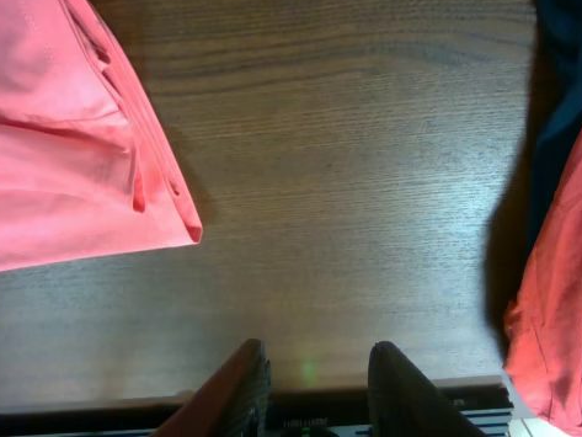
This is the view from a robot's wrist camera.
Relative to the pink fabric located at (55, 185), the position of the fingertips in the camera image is lower.
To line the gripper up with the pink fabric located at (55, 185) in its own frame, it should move 6.9 in to the left and 0.8 in down.
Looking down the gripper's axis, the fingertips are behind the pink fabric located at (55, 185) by 6.9 in.
